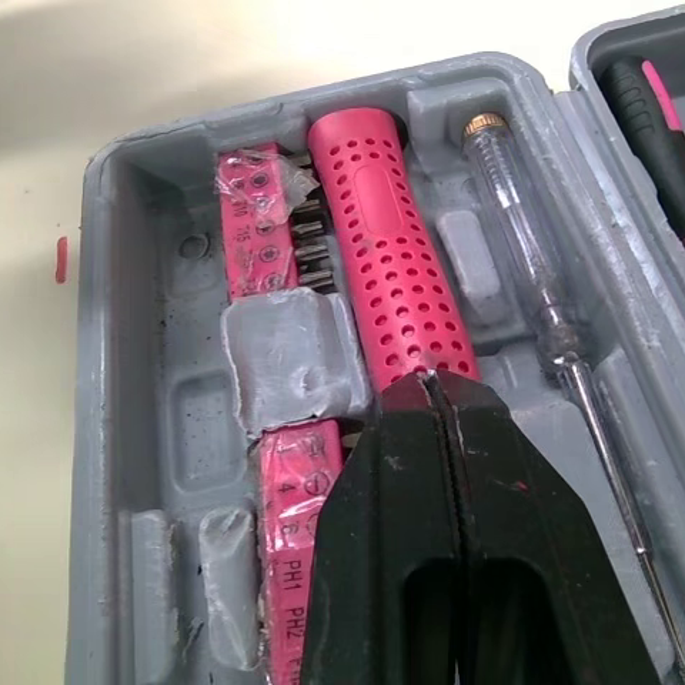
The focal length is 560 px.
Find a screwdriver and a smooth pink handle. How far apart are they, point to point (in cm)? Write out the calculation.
Screwdriver: pixel (488, 146), depth ≈ 13.2 cm
Smooth pink handle: pixel (410, 321), depth ≈ 11.4 cm
Offset in the image plane ≈ 4.7 cm
Depth offset = 13.2 − 11.4 = 1.8 cm
Total distance = √(offset in the image plane² + depth offset²) = √(4.7² + 1.8²) = 5.0 cm
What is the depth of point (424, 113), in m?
0.14
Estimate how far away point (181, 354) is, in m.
0.13
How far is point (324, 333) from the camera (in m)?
0.11
